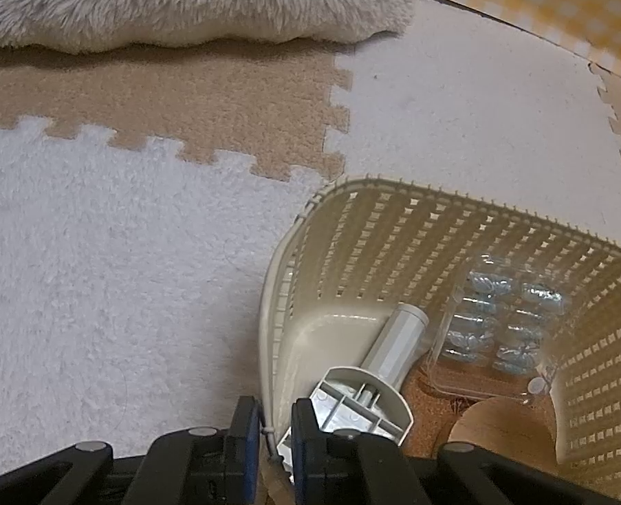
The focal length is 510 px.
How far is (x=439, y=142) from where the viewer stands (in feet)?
1.208

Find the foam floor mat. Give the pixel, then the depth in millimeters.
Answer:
(3,284), 242 millimeters

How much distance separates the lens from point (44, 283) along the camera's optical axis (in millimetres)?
249

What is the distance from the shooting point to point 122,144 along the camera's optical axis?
0.307 meters

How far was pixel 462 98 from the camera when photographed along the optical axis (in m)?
0.405

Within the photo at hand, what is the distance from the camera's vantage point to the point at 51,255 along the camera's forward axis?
25.8cm

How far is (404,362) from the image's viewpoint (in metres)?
0.250

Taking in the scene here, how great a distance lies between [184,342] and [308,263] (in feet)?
0.249

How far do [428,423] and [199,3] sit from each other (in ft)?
0.953

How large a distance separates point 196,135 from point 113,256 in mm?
102

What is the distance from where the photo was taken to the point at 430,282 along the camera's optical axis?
25.3cm

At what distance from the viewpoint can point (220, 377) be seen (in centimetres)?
24.6

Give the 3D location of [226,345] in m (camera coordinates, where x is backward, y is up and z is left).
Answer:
(-0.255, -0.047, 0.042)

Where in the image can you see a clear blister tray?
(501, 321)

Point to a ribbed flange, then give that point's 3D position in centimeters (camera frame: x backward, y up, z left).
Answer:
(379, 373), at (-24.2, -5.8, -3.4)

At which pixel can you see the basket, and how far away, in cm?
(615, 373), 23.7 cm

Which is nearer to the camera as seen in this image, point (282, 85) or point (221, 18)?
point (221, 18)

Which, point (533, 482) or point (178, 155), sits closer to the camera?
point (533, 482)

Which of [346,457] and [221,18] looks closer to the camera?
[346,457]

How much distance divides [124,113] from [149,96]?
0.076 ft

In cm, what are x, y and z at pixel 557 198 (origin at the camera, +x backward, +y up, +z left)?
(-37.0, 4.5, -19.4)
